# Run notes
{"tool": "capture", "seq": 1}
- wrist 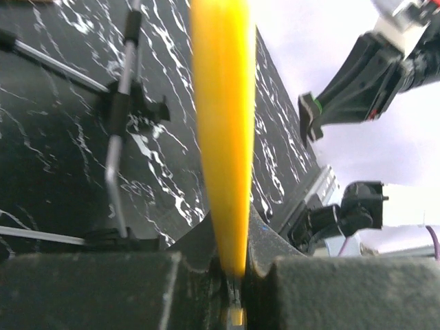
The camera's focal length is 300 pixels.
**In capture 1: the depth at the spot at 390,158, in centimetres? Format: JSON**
{"estimate_cm": 74.3}

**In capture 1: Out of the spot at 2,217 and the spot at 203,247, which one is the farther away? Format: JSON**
{"estimate": "spot at 2,217"}

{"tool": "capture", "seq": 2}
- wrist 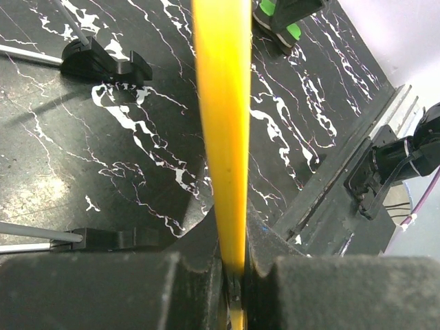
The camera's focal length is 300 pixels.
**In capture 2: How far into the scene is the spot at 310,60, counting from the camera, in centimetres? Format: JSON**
{"estimate_cm": 46.3}

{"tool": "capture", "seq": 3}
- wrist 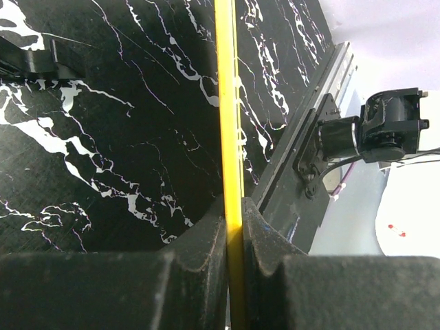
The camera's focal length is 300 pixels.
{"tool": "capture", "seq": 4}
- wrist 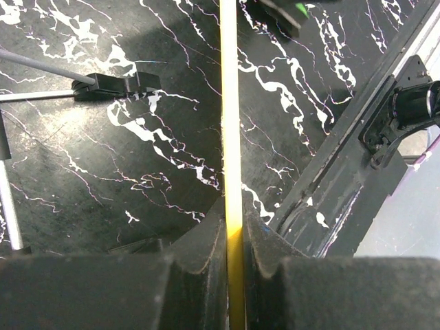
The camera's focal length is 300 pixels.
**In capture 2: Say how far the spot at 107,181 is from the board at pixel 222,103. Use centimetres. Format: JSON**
{"estimate_cm": 22.4}

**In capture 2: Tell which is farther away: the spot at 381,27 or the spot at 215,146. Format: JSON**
{"estimate": "spot at 381,27"}

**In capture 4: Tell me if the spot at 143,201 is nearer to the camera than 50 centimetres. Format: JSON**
{"estimate": true}

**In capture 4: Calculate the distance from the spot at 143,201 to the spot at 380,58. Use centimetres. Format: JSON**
{"estimate_cm": 40.6}

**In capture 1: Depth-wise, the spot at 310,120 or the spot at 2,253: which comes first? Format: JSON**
{"estimate": "spot at 2,253"}

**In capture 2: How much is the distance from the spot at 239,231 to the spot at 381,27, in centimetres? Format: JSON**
{"estimate_cm": 68.6}

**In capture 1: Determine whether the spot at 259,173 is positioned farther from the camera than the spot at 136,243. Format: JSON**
{"estimate": true}

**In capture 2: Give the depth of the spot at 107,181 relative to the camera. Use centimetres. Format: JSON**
{"estimate_cm": 25.1}

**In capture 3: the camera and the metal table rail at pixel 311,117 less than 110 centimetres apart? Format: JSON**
{"estimate": true}

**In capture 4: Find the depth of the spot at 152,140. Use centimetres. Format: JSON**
{"estimate_cm": 29.8}

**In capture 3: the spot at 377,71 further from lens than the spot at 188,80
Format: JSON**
{"estimate": true}

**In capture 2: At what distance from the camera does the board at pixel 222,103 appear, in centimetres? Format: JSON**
{"estimate_cm": 4.9}

